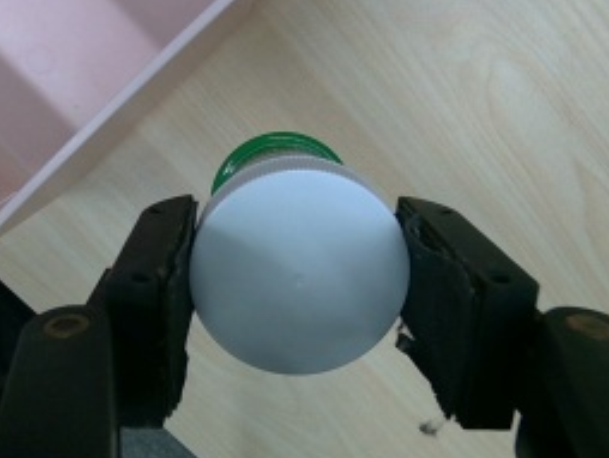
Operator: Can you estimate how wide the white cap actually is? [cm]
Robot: Approximately 3.8 cm.
